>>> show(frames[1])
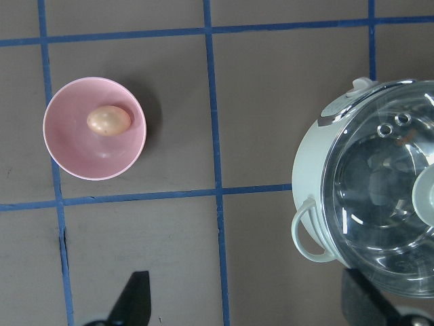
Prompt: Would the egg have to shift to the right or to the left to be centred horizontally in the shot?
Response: right

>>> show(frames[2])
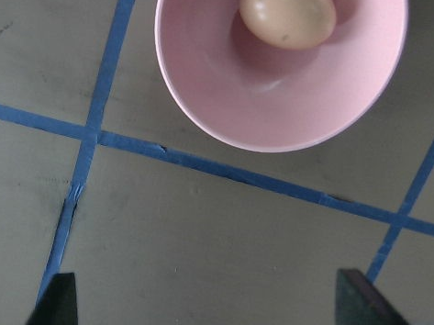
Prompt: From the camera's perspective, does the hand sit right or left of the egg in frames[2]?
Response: left

